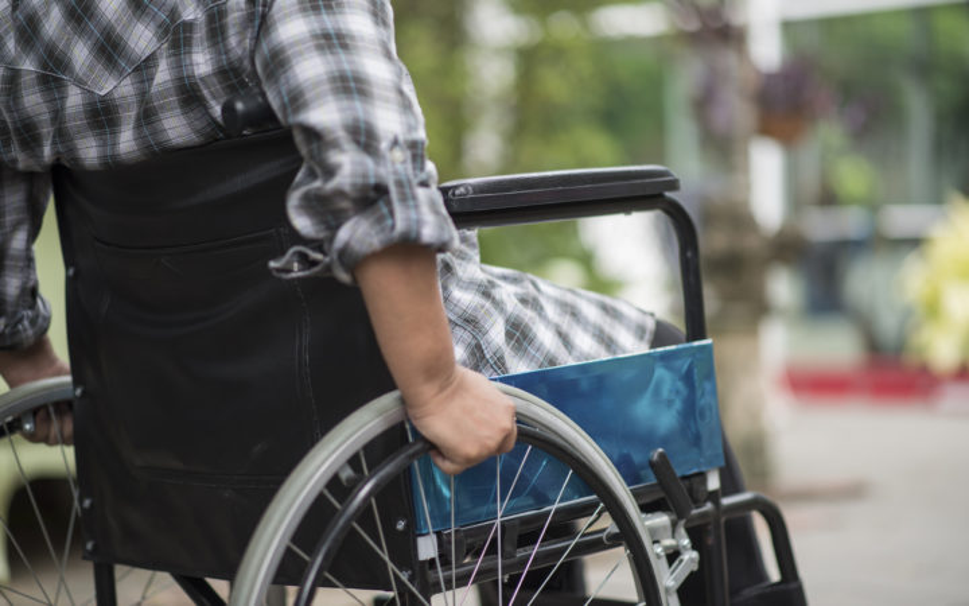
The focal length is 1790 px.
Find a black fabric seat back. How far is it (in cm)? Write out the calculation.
Pixel: (199, 350)
Opposite edges: (195, 573), (203, 148)
Size in the image = √((203 - 195)² + (573 - 148)²) = 425 px
Physical size ≈ 40.7 cm
Depth = focal length × physical size / size in the image = 1790 × 40.7 / 425 = 171.4 cm
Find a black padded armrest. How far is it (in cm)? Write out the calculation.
Pixel: (553, 193)
Opposite edges: (446, 204), (677, 182)
Size in the image = √((677 - 446)² + (204 - 182)²) = 232 px
Physical size ≈ 23.0 cm
Depth = focal length × physical size / size in the image = 1790 × 23.0 / 232 = 177.5 cm
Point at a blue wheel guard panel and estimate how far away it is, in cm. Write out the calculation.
Pixel: (607, 416)
Opposite edges: (416, 511), (715, 381)
Size in the image = √((715 - 416)² + (511 - 381)²) = 326 px
Physical size ≈ 33.6 cm
Depth = focal length × physical size / size in the image = 1790 × 33.6 / 326 = 184.5 cm
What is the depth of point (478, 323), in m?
1.75
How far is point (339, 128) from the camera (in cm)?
153.4
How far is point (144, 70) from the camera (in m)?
1.66
